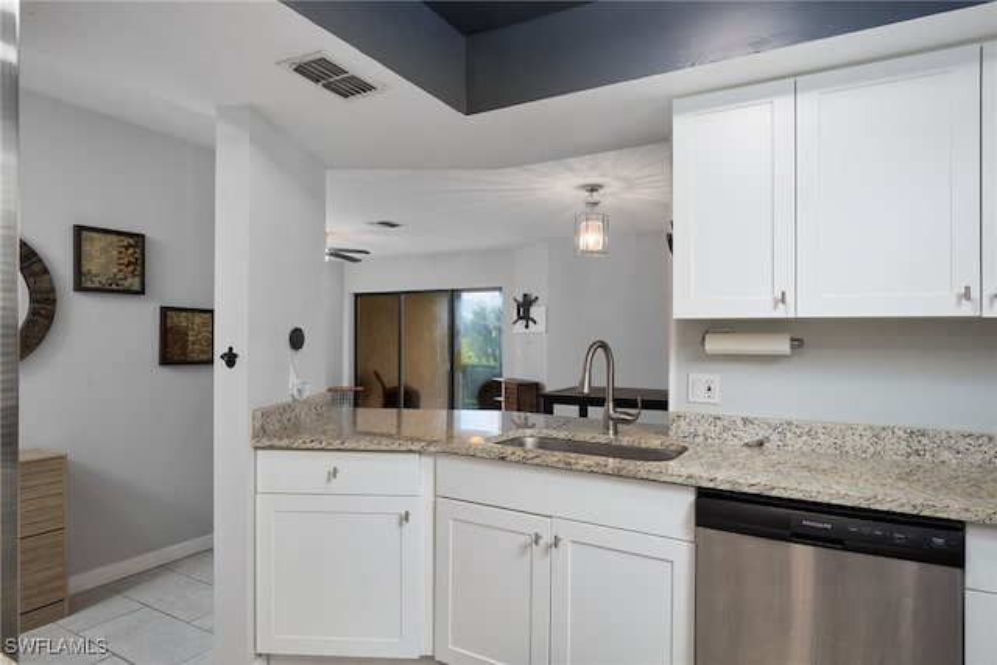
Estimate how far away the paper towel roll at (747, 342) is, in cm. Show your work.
Opposite edges: (703, 343), (791, 344)
Real size: about 31.0 cm
Size in the image = sqrt((791 - 703)^2 + (344 - 343)^2) = 88 px
Focal length: about 550 px
Distance = focal length * real size / size in the image = 550 * 31.0 / 88 = 193.8 cm
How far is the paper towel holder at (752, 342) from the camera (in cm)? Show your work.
Opposite edges: (701, 339), (804, 345)
Real size: about 38.0 cm
Size in the image = sqrt((804 - 701)^2 + (345 - 339)^2) = 103 px
Distance = focal length * real size / size in the image = 550 * 38.0 / 103 = 202.9 cm
